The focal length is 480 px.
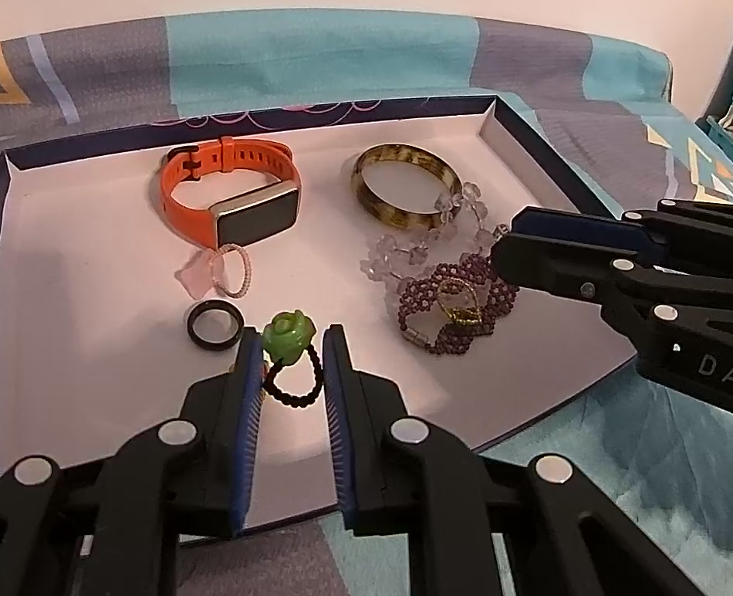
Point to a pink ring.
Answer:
(220, 273)

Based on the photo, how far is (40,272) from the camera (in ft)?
0.558

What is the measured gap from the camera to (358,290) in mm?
207

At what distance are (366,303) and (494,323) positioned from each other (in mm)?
60

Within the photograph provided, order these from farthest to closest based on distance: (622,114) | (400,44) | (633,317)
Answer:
1. (622,114)
2. (400,44)
3. (633,317)

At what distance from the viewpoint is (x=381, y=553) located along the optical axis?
0.481 feet

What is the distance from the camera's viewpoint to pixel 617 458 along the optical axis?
0.185m

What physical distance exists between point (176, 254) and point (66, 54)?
16.6 centimetres

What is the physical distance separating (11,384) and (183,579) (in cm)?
9.5

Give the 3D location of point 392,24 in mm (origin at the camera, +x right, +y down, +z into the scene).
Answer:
(26, -204, 316)

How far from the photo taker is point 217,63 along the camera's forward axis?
0.898 ft

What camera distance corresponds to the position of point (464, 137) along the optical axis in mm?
298

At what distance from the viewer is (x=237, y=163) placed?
231 mm

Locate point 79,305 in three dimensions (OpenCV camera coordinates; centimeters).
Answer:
(-11.5, 0.7, 16.8)

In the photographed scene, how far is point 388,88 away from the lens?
34.3 centimetres

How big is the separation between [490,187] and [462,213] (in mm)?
43

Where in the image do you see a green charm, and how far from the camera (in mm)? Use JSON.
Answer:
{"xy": [287, 335], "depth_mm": 128}

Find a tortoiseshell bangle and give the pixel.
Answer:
(407, 187)

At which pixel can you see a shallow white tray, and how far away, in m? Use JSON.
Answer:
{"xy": [31, 264], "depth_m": 0.171}

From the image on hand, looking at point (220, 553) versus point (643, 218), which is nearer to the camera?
point (220, 553)

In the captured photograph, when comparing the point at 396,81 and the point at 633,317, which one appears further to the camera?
the point at 396,81

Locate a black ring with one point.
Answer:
(214, 326)

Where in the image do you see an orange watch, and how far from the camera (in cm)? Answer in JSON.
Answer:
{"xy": [231, 202], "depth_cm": 18.7}
